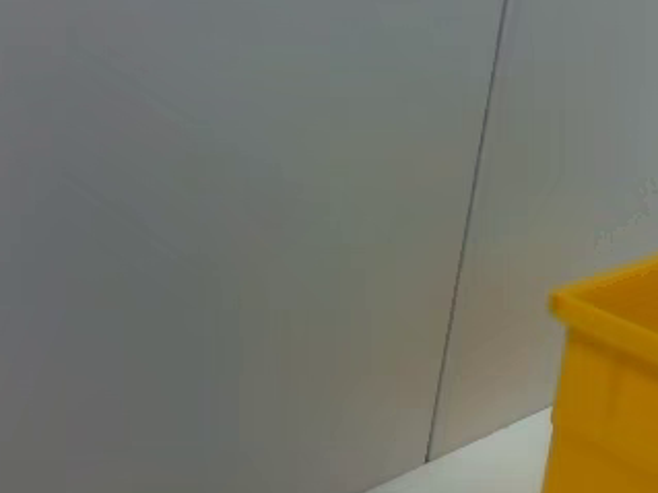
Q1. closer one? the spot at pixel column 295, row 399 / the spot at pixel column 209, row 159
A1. the spot at pixel column 209, row 159

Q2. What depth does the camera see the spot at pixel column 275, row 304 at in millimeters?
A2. around 469 millimeters

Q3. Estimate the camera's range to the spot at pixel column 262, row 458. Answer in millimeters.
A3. around 497 millimeters

